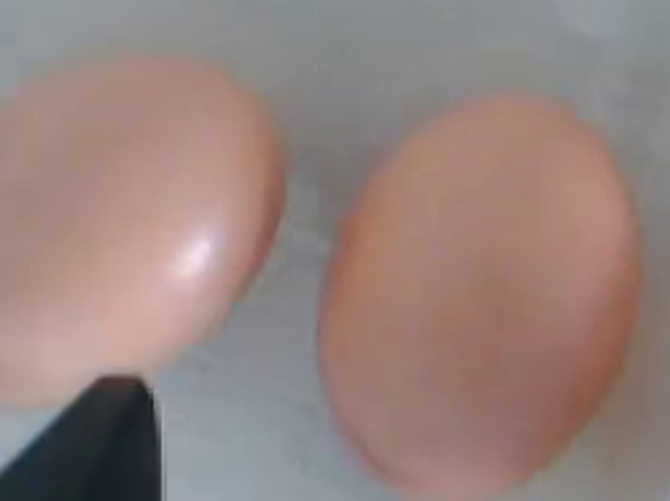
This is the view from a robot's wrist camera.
[request] Which side, right or left, should the arm veer to avoid clipping the brown egg at column 480, row 305? Answer in JSON.
[reply] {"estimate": "left"}
[request] Which side edge of the image is the brown egg at column 480, row 305 not close to, right or left? Answer in JSON.
[reply] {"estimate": "left"}
